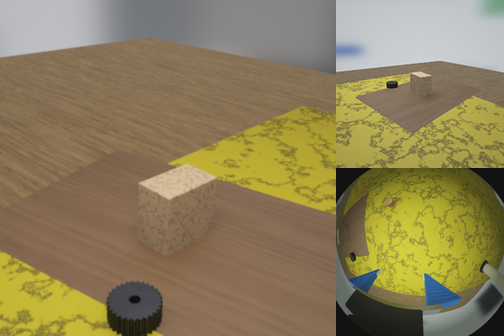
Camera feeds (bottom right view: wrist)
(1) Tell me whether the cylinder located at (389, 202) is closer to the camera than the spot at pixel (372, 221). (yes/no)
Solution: Yes.
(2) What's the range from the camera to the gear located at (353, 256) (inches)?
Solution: That's 7.4 in.
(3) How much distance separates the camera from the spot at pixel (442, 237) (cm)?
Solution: Its depth is about 18.7 cm.
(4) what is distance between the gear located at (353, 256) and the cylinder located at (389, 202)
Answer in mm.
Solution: Around 347 mm, point to point.
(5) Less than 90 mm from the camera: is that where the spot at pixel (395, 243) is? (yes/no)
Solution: No.
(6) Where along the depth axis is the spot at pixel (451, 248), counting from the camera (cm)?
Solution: Approximately 19.9 cm.
